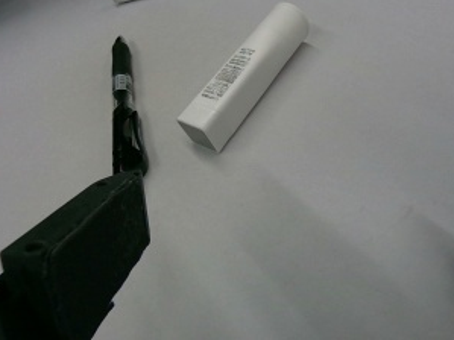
the short white tube at (x=213, y=116) breadth ... 23 mm
range to the short white tube at (x=213, y=116) ... 149 mm
longest side of the short white tube at (x=213, y=116) ... 89 mm
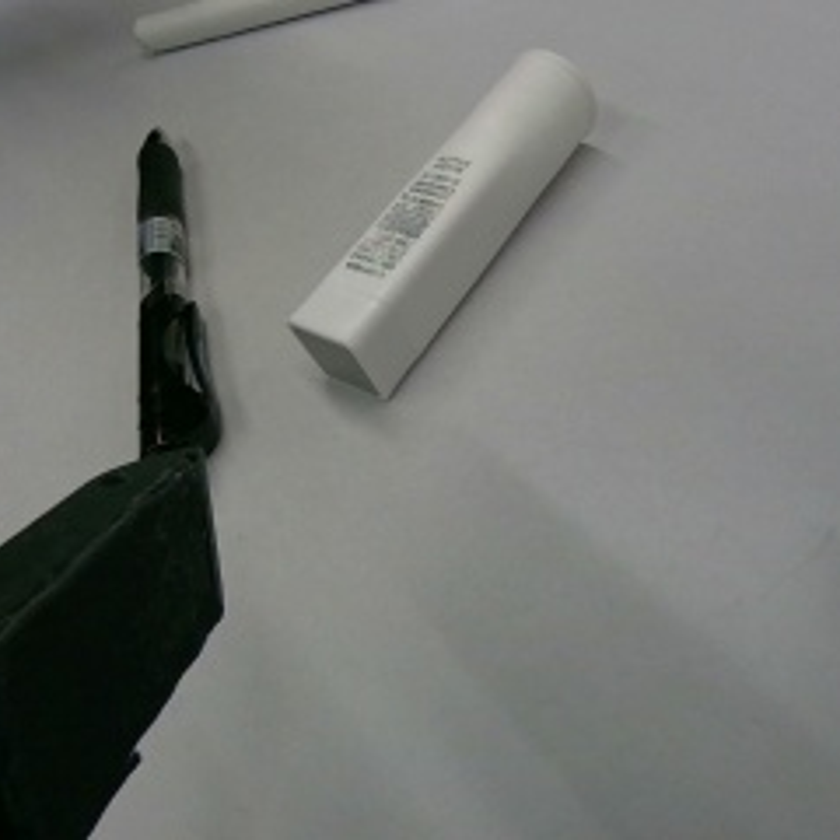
range to the short white tube at (x=369, y=323) ... 147 mm
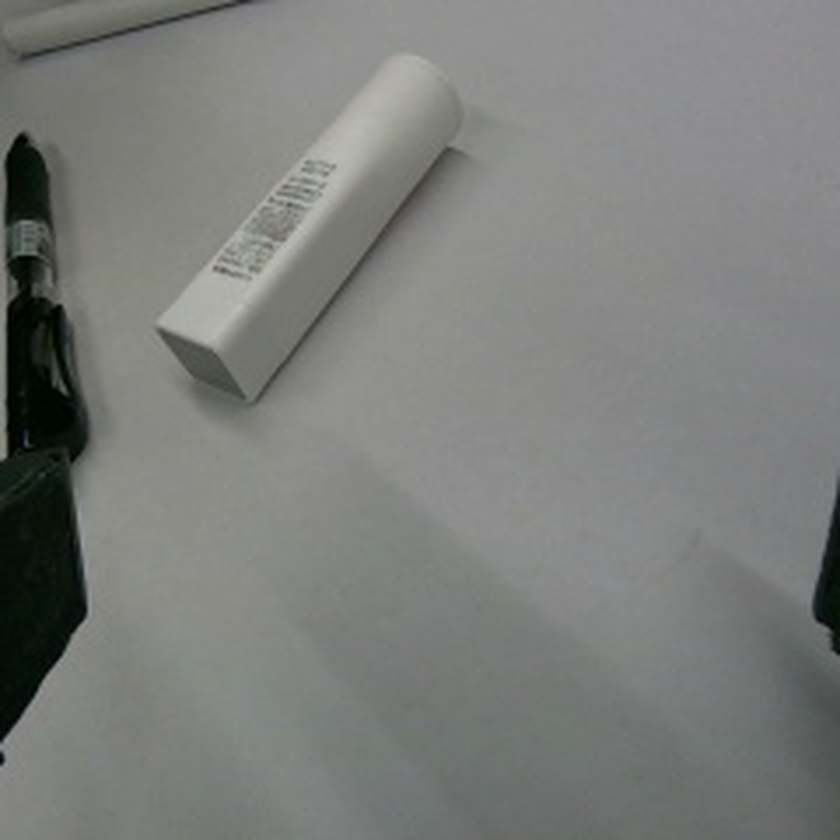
range to the black pen at (x=47, y=400) ... 163 mm
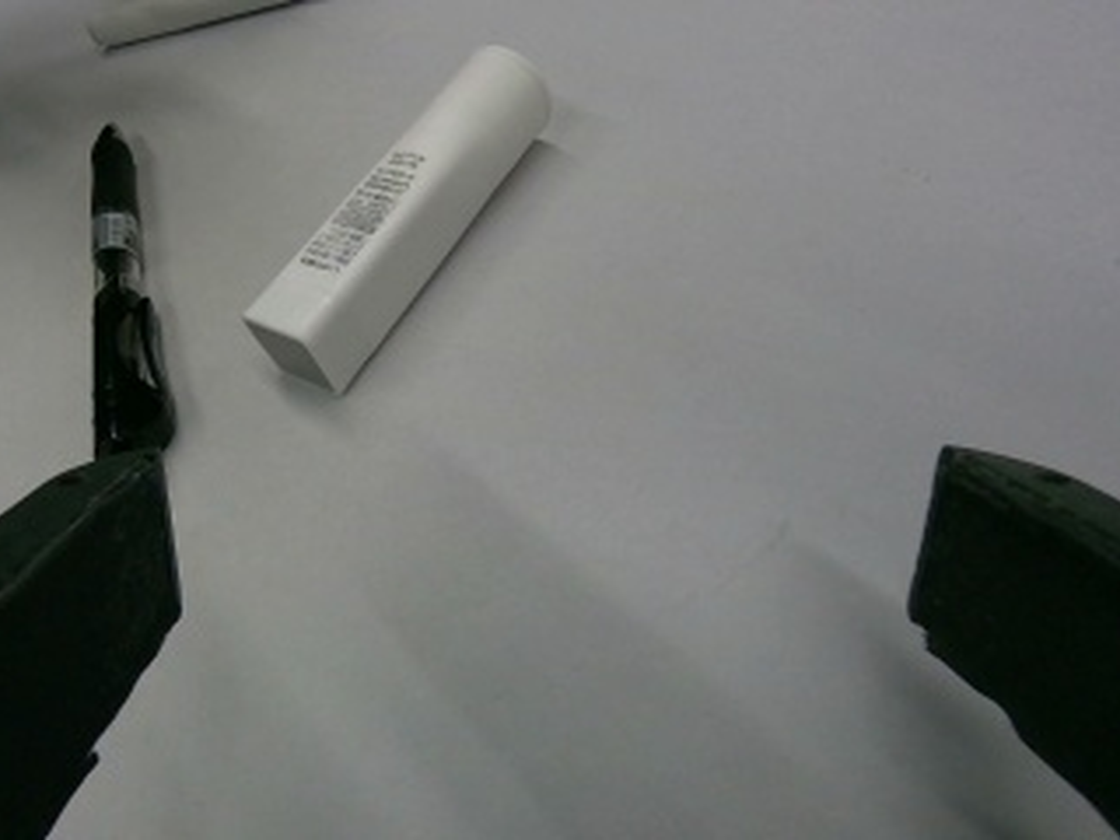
range to the black pen at (x=131, y=397) ... 162 mm
